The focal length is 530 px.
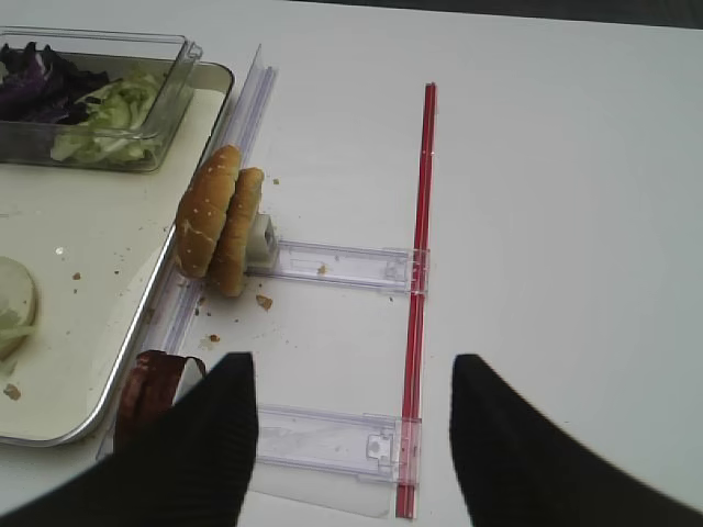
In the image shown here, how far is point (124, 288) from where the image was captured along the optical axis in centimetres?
39.2

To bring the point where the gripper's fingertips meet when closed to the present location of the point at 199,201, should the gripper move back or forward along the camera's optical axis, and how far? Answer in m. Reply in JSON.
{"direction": "forward", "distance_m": 0.203}

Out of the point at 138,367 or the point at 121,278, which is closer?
the point at 138,367

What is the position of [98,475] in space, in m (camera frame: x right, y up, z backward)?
(-0.034, -0.030, -0.072)

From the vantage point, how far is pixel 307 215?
436mm

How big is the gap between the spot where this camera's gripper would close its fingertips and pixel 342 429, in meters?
0.229

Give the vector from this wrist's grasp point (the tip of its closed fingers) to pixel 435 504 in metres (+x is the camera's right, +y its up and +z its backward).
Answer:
(0.047, -0.115, -0.190)

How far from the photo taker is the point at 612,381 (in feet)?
1.162

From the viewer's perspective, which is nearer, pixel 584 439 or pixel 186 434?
pixel 186 434

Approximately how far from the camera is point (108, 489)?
0.069 metres

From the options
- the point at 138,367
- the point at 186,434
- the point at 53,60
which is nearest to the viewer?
the point at 186,434

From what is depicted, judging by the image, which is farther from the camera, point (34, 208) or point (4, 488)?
point (34, 208)

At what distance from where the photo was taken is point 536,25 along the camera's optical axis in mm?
603

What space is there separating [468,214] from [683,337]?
0.174m

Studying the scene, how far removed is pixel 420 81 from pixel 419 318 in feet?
0.894

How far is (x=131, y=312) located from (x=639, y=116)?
1.563ft

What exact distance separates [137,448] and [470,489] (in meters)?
0.062

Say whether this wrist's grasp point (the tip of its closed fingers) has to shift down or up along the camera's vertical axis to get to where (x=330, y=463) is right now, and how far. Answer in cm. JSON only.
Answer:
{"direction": "down", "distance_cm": 9.6}

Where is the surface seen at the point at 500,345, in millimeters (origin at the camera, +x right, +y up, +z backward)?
(100, -68, -369)

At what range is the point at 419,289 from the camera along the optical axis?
39.5 cm

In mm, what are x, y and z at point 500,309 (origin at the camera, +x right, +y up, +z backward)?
(105, -45, -386)

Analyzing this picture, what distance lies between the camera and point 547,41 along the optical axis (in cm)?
58.4

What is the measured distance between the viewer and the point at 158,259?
377 millimetres

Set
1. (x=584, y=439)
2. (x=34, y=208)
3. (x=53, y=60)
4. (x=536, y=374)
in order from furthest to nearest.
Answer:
1. (x=53, y=60)
2. (x=34, y=208)
3. (x=536, y=374)
4. (x=584, y=439)

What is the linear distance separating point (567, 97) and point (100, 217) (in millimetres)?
440

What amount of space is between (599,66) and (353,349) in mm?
408

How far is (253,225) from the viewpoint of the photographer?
36.9cm
